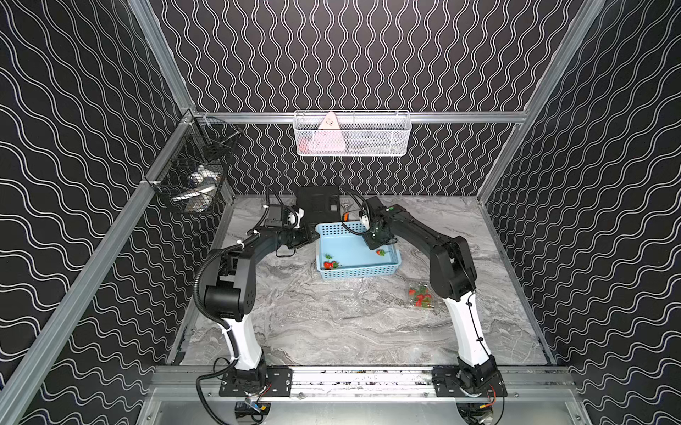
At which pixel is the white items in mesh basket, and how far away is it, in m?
(202, 183), 0.866 m
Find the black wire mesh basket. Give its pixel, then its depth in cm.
(190, 179), 85.1 cm
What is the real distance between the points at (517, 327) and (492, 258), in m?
0.259
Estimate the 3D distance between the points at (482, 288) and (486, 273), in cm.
6.5
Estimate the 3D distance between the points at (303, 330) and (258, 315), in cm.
16.1
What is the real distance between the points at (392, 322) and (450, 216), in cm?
55.7
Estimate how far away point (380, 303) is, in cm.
91.0
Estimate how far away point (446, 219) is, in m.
1.153
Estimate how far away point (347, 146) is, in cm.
90.9
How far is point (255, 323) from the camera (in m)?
0.865
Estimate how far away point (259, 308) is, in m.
0.899
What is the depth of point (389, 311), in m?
0.892
